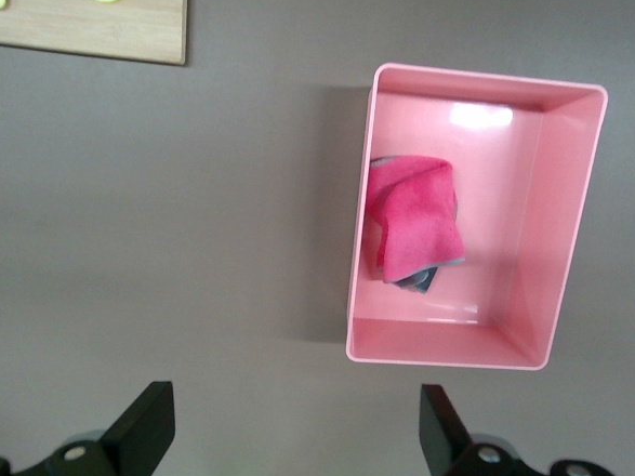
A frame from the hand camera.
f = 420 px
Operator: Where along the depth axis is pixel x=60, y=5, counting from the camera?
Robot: 464 mm
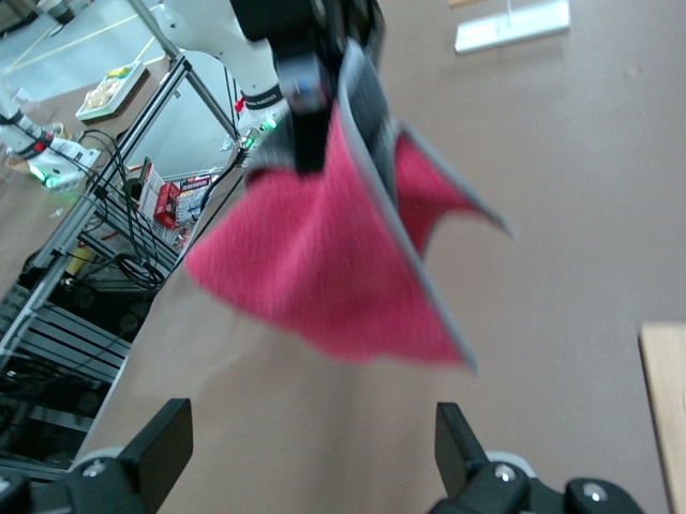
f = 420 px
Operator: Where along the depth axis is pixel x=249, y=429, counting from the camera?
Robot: 623 mm
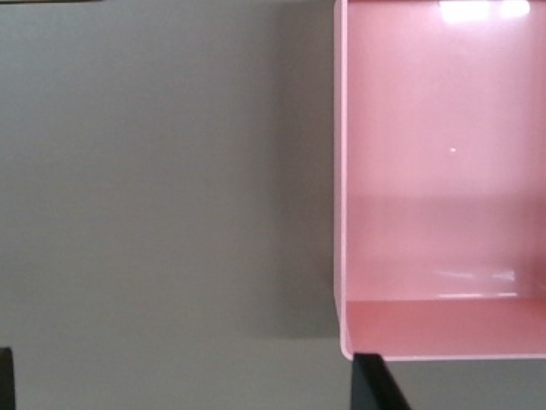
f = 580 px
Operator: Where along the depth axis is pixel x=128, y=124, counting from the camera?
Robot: 539 mm
